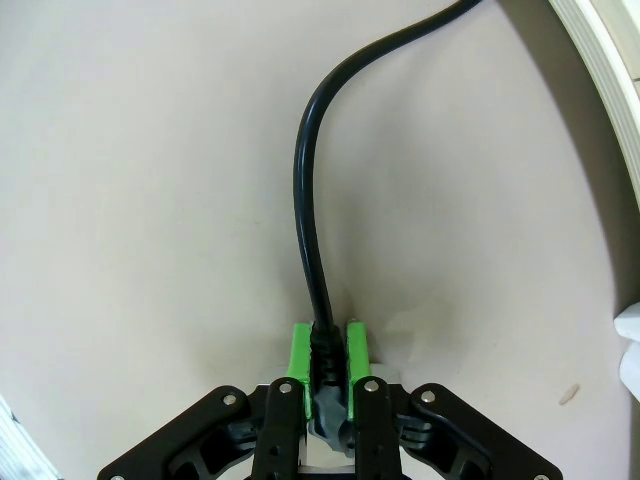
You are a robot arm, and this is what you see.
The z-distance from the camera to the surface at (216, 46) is 140 millimeters.
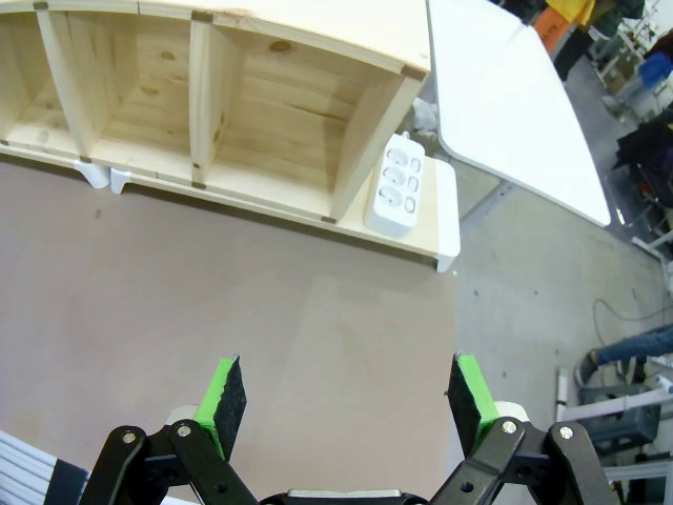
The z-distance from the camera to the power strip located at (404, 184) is 570 millimeters.
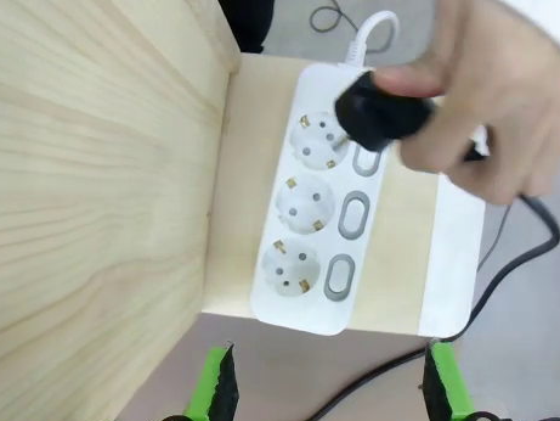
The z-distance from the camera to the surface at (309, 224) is 288 millimeters.
